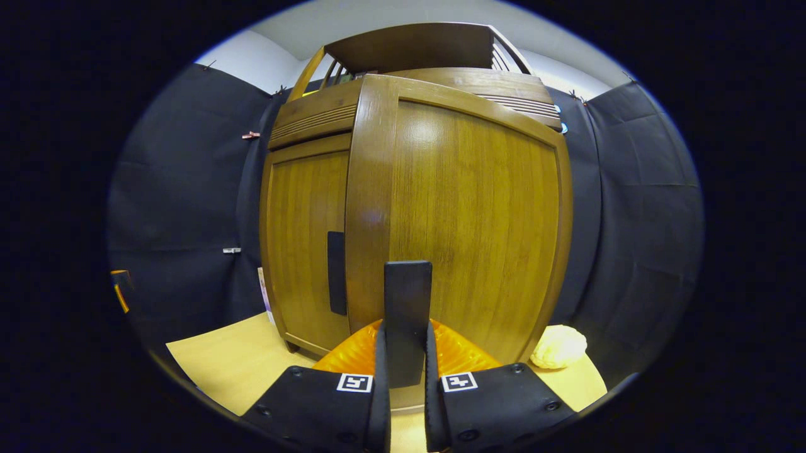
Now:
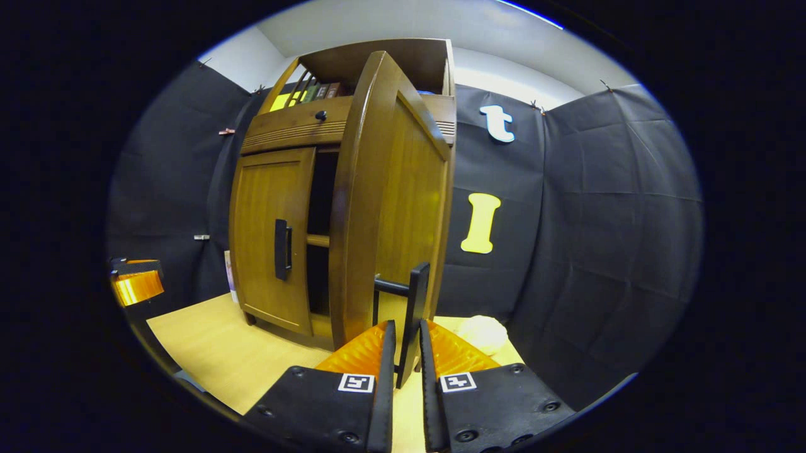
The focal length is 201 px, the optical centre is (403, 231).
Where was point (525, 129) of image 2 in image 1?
[573, 120]
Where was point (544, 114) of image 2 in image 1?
[586, 104]
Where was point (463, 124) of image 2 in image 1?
hidden
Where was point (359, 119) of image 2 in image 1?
moved
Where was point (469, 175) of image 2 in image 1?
hidden
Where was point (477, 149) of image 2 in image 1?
hidden
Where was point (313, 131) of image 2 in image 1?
hidden
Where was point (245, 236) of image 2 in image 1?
[280, 245]
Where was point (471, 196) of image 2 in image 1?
hidden
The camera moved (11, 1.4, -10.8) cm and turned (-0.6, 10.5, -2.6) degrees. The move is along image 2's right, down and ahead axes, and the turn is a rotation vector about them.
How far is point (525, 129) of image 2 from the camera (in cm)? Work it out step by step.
Match in image 1: (573, 120)
Lens distortion: too large to triangulate
Depth ≈ 84.9 cm
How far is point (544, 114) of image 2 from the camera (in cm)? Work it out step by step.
Match in image 1: (586, 104)
Lens distortion: too large to triangulate
Depth ≈ 80.2 cm
